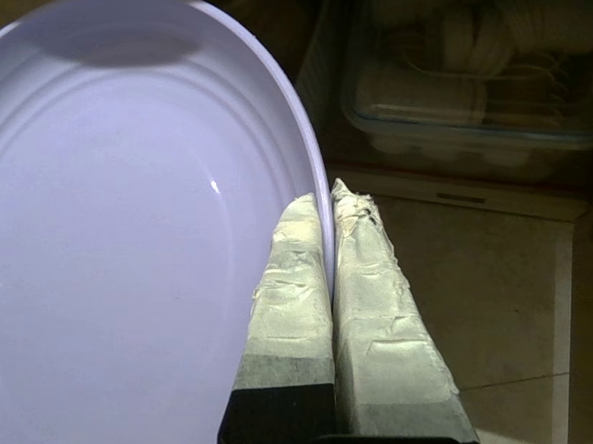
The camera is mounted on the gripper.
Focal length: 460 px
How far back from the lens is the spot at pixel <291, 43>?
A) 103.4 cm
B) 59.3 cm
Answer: B
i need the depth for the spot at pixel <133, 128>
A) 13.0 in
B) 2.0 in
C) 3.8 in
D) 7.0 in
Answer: D
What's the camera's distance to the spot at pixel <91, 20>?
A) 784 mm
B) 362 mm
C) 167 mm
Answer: C
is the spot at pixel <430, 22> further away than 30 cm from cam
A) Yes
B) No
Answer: A
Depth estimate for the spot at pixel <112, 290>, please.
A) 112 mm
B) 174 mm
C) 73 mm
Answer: B
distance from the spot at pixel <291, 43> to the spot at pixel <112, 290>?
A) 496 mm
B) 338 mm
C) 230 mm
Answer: A
